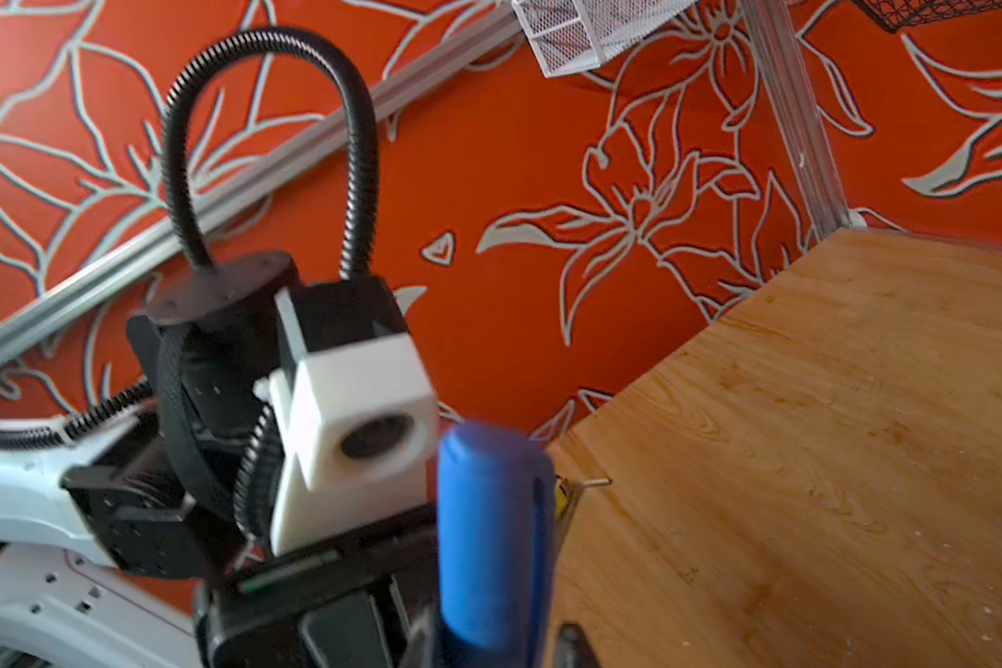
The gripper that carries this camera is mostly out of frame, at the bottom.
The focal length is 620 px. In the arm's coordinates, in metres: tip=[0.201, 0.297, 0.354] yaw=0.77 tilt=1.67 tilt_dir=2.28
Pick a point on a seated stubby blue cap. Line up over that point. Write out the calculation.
Seated stubby blue cap: pixel (485, 534)
Spot straight below the gripper: (491, 657)
Error right in the picture ≈ 0.012 m
Error up in the picture ≈ -0.008 m (as if seen from straight overhead; perspective puts the point's pixel above the landing spot)
Picture right, in the arm's axes = (cos(yaw), sin(yaw)) = (cos(0.77), sin(0.77)) = (0.718, 0.696)
Picture up, in the arm's axes = (-sin(yaw), cos(yaw)) = (-0.696, 0.718)
Move = error right · picture right + error up · picture up = 0.012 · (0.718, 0.696) + (-0.008) · (-0.696, 0.718) = (0.014, 0.003) m
New position = tip + move = (0.201, 0.297) + (0.014, 0.003) = (0.215, 0.300) m
Distance to move = √(0.014² + 0.003²) = 0.014 m
Lined up before the move (within 0.02 m)? 0.014 < 0.02, so yes
